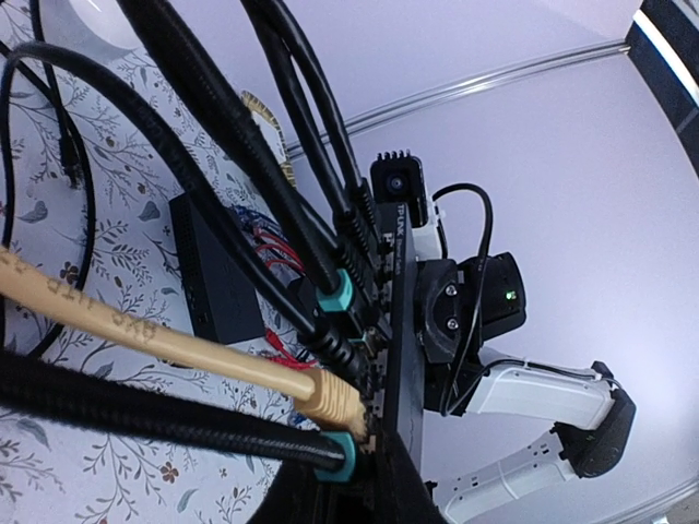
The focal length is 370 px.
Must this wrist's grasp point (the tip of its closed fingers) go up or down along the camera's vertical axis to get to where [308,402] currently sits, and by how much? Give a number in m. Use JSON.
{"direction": "up", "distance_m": 0.021}

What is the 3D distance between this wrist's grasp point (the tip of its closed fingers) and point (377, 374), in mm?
26

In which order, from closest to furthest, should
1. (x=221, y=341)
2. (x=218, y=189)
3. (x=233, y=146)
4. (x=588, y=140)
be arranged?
(x=233, y=146), (x=221, y=341), (x=218, y=189), (x=588, y=140)

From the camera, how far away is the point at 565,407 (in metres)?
0.333

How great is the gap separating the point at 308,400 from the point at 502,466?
0.477 meters

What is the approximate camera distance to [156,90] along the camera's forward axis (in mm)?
383

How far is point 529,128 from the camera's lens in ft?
2.452

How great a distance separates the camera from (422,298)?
0.601 feet

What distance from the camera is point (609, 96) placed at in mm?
696

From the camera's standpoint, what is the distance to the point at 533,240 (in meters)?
0.705

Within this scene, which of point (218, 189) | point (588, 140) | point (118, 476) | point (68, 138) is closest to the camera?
point (118, 476)

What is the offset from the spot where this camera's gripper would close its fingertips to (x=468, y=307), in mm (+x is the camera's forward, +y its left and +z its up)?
(136, -78, 19)

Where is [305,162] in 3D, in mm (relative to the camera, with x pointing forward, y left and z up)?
(890, 100, 233)

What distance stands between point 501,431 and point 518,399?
0.398 meters

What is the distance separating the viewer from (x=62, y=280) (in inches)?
8.19

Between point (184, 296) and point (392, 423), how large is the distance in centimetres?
29.5

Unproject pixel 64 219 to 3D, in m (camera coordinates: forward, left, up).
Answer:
(0.222, 0.210, 0.028)

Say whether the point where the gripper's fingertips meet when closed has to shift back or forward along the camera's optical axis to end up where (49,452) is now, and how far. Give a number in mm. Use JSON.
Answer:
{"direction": "forward", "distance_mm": 58}

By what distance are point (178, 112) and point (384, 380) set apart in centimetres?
44.4

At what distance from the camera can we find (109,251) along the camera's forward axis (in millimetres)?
262

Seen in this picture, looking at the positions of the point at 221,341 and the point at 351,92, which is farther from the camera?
the point at 351,92

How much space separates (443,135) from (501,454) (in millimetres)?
703

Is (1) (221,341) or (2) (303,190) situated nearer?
(1) (221,341)

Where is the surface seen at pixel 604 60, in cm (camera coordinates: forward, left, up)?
(71.1, -66.9, 50.9)

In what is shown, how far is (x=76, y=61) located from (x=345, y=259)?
0.295 feet

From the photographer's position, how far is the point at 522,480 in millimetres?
383

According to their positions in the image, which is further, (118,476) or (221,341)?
(221,341)
